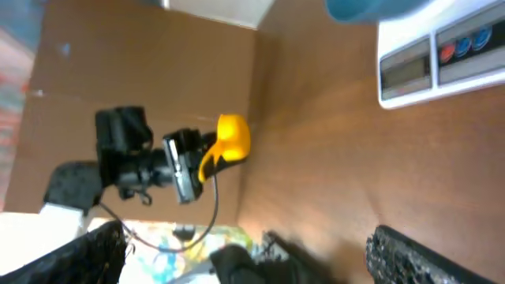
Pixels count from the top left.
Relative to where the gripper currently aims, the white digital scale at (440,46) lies 18.6 cm right and 5.3 cm up.
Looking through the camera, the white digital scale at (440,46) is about 24.9 cm away.
